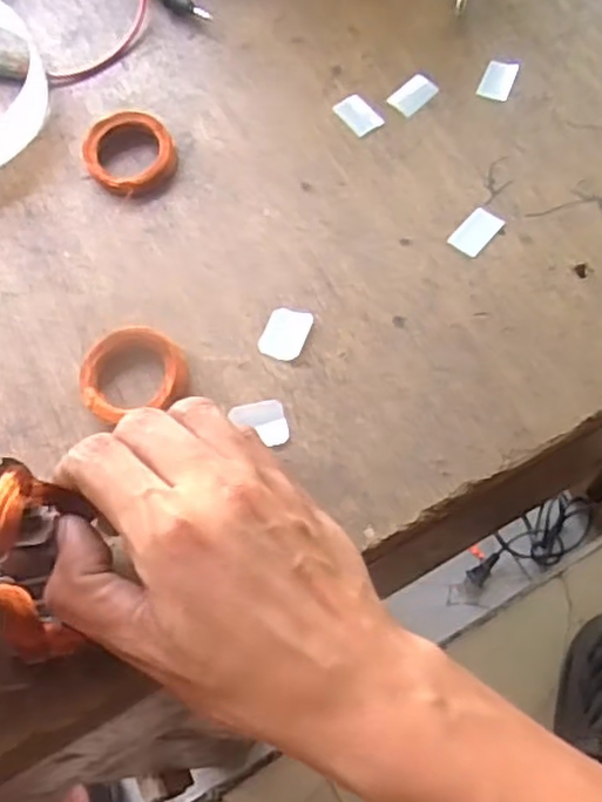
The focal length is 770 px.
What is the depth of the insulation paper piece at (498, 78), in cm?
39.8
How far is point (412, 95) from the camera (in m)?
0.40
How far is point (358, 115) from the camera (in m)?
0.39
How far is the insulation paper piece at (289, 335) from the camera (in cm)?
34.8
